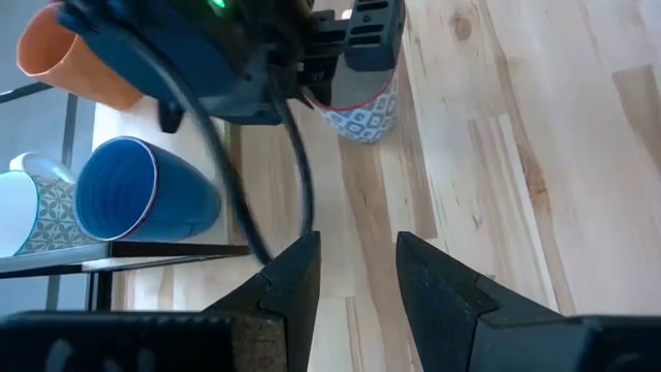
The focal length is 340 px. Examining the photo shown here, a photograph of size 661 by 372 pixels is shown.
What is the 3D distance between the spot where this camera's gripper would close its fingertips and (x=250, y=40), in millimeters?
129

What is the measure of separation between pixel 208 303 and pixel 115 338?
1.259 ft

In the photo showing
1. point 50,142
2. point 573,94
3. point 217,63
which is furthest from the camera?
point 50,142

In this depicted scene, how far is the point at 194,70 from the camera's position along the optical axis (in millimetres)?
159

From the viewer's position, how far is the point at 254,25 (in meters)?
0.181

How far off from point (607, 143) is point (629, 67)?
0.077 m

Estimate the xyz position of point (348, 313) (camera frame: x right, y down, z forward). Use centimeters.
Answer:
(1.6, 12.4, 33.3)

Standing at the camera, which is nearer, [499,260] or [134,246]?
[134,246]

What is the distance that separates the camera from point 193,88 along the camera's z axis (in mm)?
171

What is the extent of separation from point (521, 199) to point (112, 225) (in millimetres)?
367

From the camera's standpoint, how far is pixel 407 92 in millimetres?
367

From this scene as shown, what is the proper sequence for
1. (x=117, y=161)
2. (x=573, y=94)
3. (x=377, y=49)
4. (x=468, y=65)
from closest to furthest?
(x=377, y=49)
(x=117, y=161)
(x=573, y=94)
(x=468, y=65)

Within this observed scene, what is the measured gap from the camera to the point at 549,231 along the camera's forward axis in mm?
298

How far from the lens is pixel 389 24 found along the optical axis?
209 millimetres

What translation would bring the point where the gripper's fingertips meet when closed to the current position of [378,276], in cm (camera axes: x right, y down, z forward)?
(3.5, 6.8, 22.4)

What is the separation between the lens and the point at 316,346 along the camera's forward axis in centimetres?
33.5

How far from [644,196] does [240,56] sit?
34.3 cm

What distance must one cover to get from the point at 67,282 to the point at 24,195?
5.303 ft

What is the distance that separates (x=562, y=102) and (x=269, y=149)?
311 mm

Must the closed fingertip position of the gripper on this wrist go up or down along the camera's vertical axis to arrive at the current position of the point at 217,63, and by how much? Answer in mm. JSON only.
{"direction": "up", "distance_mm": 77}

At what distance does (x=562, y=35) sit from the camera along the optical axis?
1.092ft

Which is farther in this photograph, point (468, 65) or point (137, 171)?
point (468, 65)

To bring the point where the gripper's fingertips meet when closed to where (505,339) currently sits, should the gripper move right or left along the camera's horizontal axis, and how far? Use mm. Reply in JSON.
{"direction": "right", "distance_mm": 18}

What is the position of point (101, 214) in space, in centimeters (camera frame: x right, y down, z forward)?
(-19.7, 2.2, 28.3)

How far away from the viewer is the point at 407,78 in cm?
37.1

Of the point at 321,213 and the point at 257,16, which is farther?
the point at 321,213

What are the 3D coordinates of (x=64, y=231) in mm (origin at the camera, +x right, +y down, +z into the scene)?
(-241, 39, 297)
